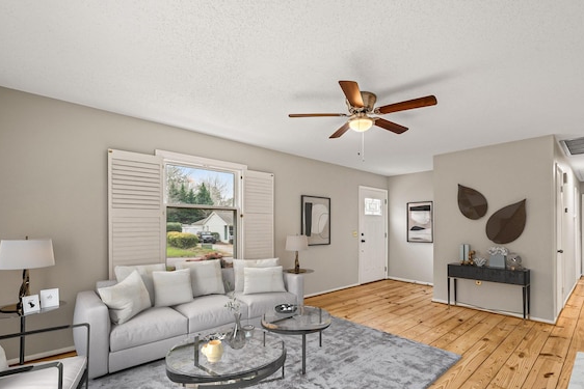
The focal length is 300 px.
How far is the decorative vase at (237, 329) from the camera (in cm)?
248.6
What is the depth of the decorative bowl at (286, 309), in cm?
322.3
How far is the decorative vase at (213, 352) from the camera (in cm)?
213.1
